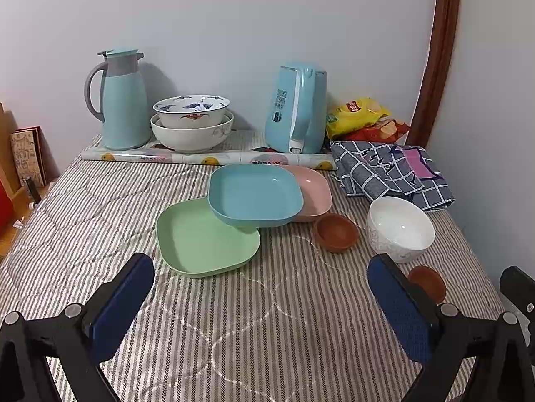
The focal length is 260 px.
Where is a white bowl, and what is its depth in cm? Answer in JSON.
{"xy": [199, 139], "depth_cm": 51.1}
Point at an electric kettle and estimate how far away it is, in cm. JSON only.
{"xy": [123, 113], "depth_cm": 51.5}
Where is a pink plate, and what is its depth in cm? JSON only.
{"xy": [318, 200], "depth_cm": 46.8}
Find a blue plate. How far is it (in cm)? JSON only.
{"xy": [250, 194], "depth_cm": 41.7}
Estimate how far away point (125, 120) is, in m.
0.526
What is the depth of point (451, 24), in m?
0.482
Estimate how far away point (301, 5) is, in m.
0.528
